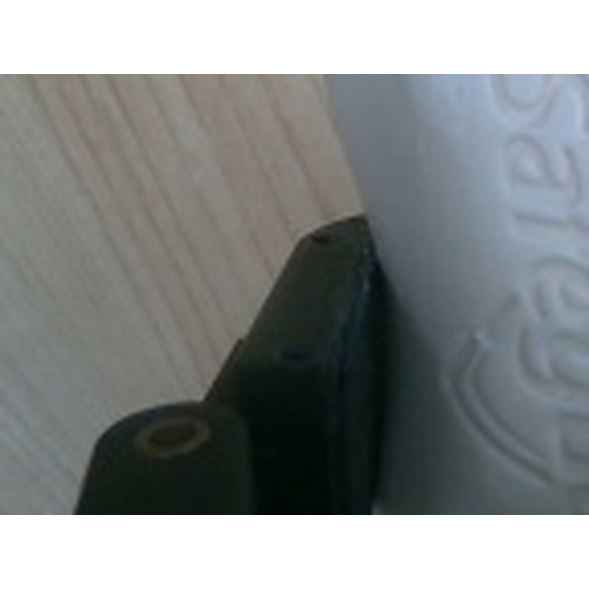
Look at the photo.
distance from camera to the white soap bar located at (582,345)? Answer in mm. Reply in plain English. Approximately 63 mm.
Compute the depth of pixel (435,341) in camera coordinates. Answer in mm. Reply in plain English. The camera is 69 mm from pixel (435,341).
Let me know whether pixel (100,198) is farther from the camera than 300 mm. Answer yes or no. No
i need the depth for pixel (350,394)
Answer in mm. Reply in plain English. Somewhere near 71 mm.
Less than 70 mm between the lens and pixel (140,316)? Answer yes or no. No
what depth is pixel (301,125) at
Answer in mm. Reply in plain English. 173 mm.
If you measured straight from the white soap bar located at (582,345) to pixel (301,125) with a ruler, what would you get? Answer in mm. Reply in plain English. Just about 117 mm.
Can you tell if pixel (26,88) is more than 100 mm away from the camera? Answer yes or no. Yes
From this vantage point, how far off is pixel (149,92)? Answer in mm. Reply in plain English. Depth: 176 mm.
